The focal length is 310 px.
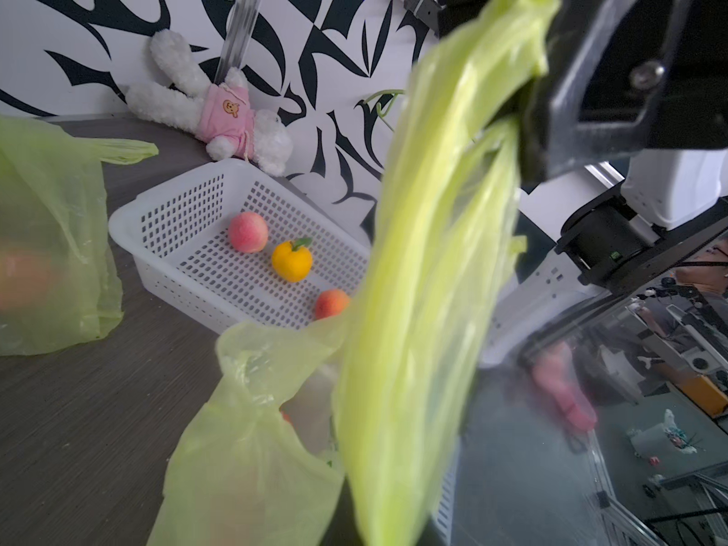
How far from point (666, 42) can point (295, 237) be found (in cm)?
53.8

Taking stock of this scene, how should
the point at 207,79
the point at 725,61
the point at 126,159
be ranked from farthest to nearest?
the point at 207,79 > the point at 126,159 > the point at 725,61

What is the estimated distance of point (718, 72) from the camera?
0.07 m

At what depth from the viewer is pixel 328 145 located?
2.533 ft

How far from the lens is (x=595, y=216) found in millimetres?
342

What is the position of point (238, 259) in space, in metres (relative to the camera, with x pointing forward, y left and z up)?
(0.525, 0.212, 0.024)

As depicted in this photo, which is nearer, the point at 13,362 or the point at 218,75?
the point at 13,362

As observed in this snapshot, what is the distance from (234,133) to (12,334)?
19.30 inches

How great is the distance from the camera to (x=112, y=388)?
0.33m

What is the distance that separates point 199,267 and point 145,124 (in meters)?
0.34

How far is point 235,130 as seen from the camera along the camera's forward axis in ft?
2.14

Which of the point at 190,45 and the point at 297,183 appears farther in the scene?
the point at 297,183

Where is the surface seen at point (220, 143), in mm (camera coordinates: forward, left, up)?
(635, 296, 254)

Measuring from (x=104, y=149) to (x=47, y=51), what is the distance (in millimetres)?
317

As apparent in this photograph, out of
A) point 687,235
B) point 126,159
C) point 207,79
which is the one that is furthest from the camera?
point 207,79

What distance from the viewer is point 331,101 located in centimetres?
72.0

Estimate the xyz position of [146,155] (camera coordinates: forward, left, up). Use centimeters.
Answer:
(36.1, 25.3, 12.9)

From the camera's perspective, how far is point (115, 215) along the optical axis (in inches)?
13.28

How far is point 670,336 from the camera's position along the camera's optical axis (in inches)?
26.32

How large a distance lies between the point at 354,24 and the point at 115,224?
592mm

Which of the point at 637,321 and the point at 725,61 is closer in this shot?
the point at 725,61

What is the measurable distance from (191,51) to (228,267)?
438mm

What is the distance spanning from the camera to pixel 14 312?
0.966 feet
